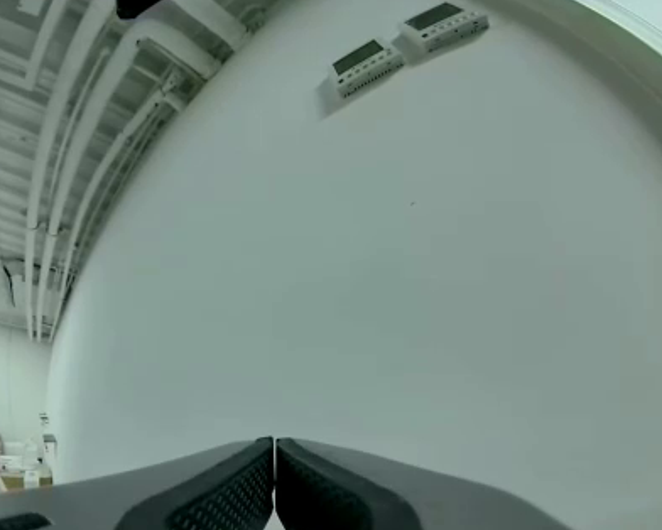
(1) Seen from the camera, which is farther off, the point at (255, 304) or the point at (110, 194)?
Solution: the point at (110, 194)
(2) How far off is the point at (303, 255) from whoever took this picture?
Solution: approximately 24.9 centimeters
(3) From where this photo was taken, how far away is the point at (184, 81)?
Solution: approximately 85.5 centimeters
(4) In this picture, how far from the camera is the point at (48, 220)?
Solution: approximately 117.8 centimeters
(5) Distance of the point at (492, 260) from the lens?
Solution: approximately 16.4 centimeters
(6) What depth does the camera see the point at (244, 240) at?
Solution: approximately 31.0 centimeters
